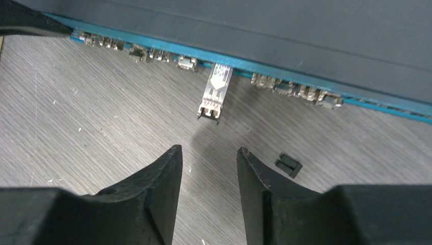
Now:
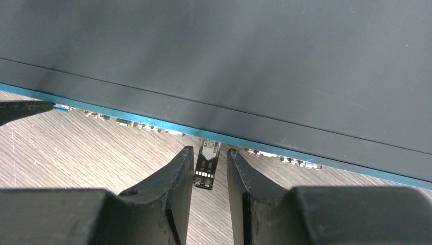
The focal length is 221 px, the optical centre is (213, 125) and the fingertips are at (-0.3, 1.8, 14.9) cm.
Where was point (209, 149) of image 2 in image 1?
[219, 78]
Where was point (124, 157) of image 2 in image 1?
[136, 99]
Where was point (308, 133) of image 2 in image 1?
[329, 56]
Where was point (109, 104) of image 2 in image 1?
[121, 27]
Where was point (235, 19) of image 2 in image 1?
out of view
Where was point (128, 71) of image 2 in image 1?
out of view
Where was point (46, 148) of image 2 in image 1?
[65, 89]
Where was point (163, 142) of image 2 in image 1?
[175, 84]
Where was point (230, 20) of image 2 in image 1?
out of view
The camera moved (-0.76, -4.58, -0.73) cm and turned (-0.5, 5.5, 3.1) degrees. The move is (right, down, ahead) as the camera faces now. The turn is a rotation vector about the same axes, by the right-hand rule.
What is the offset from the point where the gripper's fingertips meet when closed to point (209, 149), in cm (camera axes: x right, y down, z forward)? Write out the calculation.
Same point in image 1: (219, 78)
Lens distortion: small
Without the rotation = (219, 78) rotated by (0.5, -5.5, -3.1) degrees = (195, 76)
Parallax in y = 76 - 149 = -73 px
Pixels from centre = 76 - 125 = -49 px
Depth = (focal length * move down - pixels from centre * move ahead) / parallax = (221 * (-4.58) - (-49) * (-0.73)) / (-73) = (-1012.18 - 35.77) / (-73) = -1047.95 / (-73) = 14.4 cm
Right of the camera = (x - centre x) * depth / focal length = (209 - 213) * 14.4 / 221 = -0.3 cm
Down from the camera = (y - centre y) * depth / focal length = (149 - 125) * 14.4 / 221 = 1.6 cm
Offset = (right, down, depth) - fingertips = (-0.3, 1.6, 14.4) - (-0.3, 1.8, 14.9) = (0.0, -0.2, -0.5) cm
Between the fingers? yes
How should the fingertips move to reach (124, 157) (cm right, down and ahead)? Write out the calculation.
Same point in image 1: (136, 99)
Lens distortion: small
Without the rotation = (136, 99) rotated by (0.5, -5.5, -3.1) degrees = (110, 101)
Parallax in y = 101 - 157 = -56 px
Pixels from centre = 101 - 125 = -24 px
Depth = (focal length * move down - pixels from centre * move ahead) / parallax = (221 * (-4.58) - (-24) * (-0.73)) / (-56) = (-1012.18 - 17.52) / (-56) = -1029.7 / (-56) = 18.4 cm
Right of the camera = (x - centre x) * depth / focal length = (124 - 213) * 18.4 / 221 = -7.4 cm
Down from the camera = (y - centre y) * depth / focal length = (157 - 125) * 18.4 / 221 = 2.7 cm
Offset = (right, down, depth) - fingertips = (-7.4, 2.7, 18.4) - (-0.3, 1.8, 14.9) = (-7.1, 0.9, 3.5) cm
Between the fingers? no
